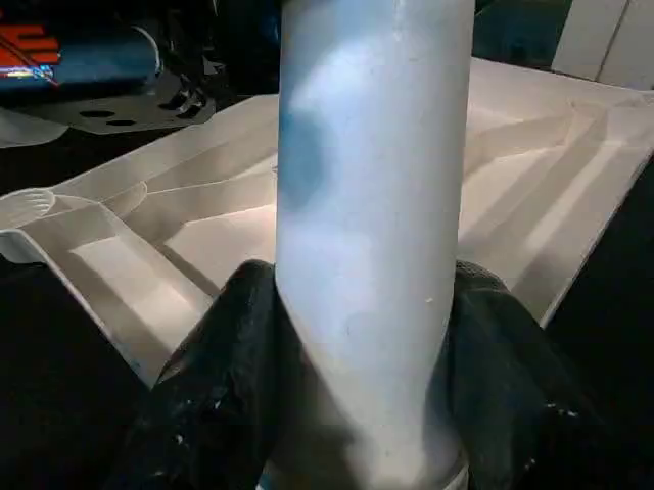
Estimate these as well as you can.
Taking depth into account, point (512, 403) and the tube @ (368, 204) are 42 millimeters apart.
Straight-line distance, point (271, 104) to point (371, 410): 401 millimeters.
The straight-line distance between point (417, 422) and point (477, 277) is 34 millimeters.
